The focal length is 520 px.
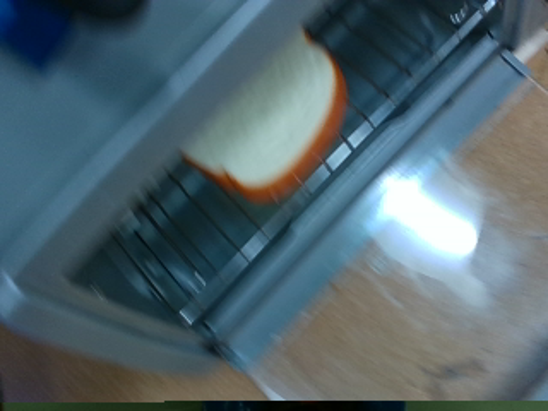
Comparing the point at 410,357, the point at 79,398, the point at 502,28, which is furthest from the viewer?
the point at 79,398

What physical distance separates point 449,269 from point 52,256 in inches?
11.36

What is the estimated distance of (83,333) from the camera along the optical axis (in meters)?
0.245

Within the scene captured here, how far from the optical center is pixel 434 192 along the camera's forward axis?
0.420 m

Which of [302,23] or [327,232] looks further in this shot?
[327,232]

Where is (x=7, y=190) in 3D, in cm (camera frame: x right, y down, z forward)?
(-11.4, -0.6, 21.8)

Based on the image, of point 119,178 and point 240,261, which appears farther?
point 240,261

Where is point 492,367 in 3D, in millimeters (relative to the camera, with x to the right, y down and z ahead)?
(148, 115, 374)

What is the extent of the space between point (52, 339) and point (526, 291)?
316 millimetres

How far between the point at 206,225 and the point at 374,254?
15.4cm

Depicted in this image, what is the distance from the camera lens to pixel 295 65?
304mm

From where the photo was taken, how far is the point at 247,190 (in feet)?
0.985

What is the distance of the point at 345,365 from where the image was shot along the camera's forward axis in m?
0.401

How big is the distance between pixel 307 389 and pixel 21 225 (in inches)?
10.35

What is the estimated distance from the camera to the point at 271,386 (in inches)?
16.19

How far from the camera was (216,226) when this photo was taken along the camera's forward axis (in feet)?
1.063

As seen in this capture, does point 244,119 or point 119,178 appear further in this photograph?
point 244,119

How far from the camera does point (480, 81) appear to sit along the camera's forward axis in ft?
1.187

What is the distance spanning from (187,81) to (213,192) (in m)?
0.126

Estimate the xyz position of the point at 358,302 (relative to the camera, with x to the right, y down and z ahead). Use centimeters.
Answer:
(6.0, 7.7, 41.1)

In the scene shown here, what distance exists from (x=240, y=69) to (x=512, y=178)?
275 millimetres

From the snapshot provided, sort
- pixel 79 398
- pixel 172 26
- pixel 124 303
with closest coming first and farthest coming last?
pixel 172 26, pixel 124 303, pixel 79 398

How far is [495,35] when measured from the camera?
13.77 inches
